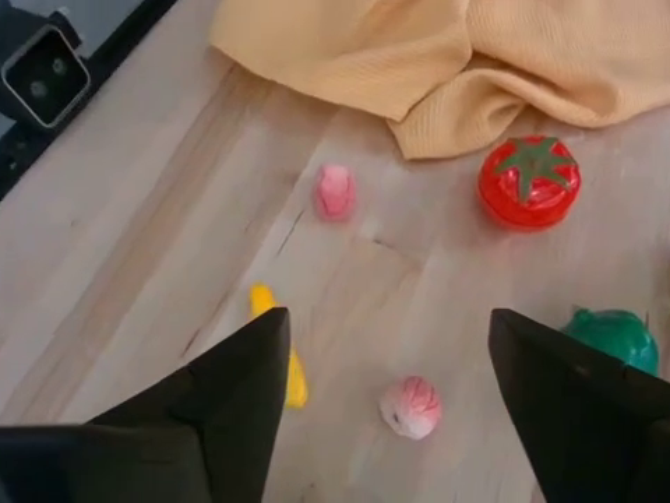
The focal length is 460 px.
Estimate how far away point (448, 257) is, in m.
0.27
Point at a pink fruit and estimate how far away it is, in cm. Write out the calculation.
Location: (413, 407)
Opposite edges: (391, 428), (433, 385)
Size in pixels = √((433 − 391)² + (428 − 385)²) = 60 px
True size ≈ 2.9 cm
Depth = focal length × true size / size in pixels = 460 × 2.9 / 60 = 22.2 cm
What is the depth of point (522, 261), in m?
0.27
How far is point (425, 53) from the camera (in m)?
0.28
